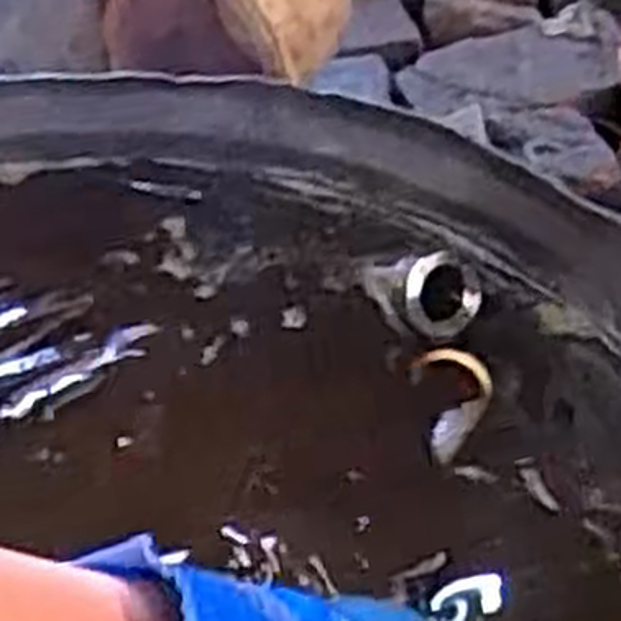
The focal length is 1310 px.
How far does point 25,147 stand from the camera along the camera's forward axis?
604 millimetres

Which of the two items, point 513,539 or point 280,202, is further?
point 280,202

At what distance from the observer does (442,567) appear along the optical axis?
0.490m

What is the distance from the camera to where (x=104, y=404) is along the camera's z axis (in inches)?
20.67

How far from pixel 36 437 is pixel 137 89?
16.4cm

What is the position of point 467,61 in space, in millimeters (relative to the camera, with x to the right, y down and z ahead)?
(126, -198, 1057)

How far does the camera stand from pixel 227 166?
23.73 inches

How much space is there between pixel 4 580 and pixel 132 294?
247 millimetres

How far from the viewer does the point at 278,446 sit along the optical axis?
51.9 cm

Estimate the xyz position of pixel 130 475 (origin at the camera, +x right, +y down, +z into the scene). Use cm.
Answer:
(-6.9, 6.4, 50.4)

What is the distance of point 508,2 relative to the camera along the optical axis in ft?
3.559

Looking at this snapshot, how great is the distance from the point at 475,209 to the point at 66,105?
7.32 inches

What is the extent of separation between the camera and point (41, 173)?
61.3 cm

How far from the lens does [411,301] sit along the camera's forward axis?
55.7 centimetres

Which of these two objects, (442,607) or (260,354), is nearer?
(442,607)

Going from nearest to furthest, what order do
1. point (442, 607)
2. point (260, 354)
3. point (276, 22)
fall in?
point (442, 607) → point (260, 354) → point (276, 22)

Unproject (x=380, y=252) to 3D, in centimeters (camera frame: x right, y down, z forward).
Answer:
(3.1, -2.6, 58.0)

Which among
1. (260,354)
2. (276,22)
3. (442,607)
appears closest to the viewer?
(442,607)

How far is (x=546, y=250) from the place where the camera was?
0.552 meters

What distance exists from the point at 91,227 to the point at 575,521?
258mm

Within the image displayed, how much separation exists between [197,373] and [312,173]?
11.2 centimetres

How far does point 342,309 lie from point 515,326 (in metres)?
0.074

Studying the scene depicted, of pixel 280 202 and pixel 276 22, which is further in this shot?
pixel 276 22
